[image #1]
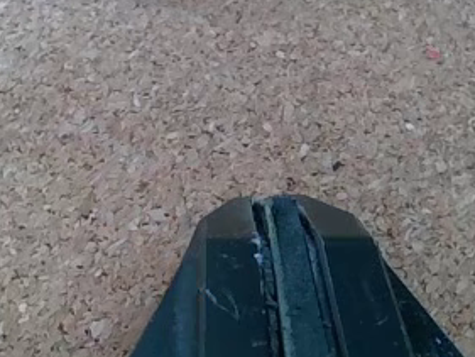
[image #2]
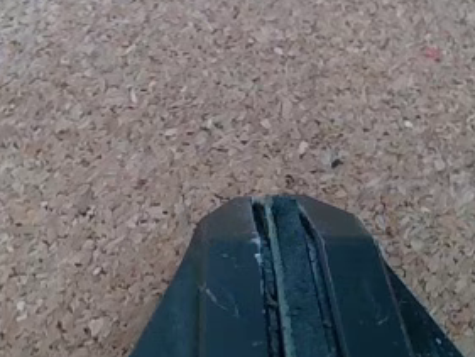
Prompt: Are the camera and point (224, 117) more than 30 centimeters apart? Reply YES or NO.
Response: NO

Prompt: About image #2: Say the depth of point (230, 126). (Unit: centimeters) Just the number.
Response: 12.5

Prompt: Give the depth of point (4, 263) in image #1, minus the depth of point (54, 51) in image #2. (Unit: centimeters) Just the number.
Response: -2.9

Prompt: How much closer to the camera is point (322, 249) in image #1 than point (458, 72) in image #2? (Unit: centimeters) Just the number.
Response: 5.2

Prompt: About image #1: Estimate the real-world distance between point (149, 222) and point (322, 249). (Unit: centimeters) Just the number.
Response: 4.1

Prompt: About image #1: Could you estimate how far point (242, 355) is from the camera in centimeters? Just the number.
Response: 6.5

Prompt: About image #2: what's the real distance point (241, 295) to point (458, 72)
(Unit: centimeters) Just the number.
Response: 8.1

